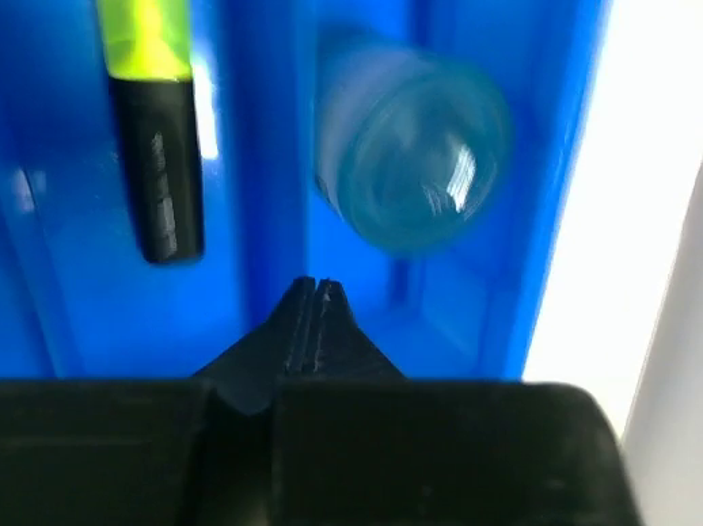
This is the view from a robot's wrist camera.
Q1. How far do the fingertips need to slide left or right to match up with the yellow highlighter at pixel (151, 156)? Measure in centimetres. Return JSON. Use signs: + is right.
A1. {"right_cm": -5.9}

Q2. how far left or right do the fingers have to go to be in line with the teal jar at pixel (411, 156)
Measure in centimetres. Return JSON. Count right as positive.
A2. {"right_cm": 2.8}

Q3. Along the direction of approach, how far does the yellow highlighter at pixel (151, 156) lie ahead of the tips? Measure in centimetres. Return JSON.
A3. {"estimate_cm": 5.4}

